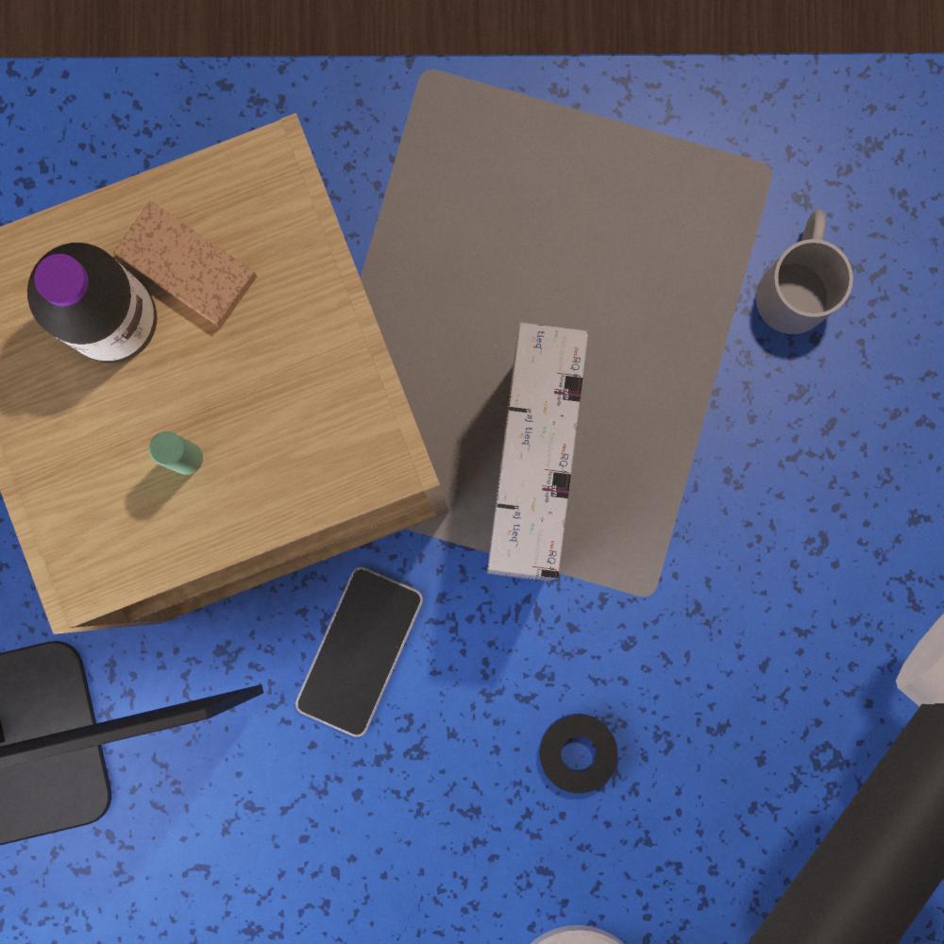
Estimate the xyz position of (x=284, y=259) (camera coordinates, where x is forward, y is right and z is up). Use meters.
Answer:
(1.320, -0.130, 0.147)

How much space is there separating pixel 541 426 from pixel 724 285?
36.9 cm

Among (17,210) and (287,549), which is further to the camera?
(17,210)

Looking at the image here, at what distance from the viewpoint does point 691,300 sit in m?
1.767

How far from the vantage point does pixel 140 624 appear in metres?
1.617

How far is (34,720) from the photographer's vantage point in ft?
5.688

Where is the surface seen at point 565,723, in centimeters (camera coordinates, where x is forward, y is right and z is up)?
(172.3, 8.5, -22.8)

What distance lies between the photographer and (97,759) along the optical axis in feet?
5.680

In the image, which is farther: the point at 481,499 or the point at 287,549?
the point at 481,499

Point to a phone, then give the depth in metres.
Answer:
(359, 651), 1.739 metres

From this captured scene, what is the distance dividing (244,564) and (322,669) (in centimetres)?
24.3

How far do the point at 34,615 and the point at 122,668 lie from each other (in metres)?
0.095

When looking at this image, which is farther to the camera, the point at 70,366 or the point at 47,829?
the point at 47,829

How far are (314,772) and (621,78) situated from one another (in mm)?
703

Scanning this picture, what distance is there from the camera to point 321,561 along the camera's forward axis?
1.751 meters

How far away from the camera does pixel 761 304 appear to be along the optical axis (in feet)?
5.720

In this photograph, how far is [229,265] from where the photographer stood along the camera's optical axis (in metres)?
1.299

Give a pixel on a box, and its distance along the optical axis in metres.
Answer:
(185, 263), 1.300 metres

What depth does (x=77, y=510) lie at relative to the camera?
130.9 cm
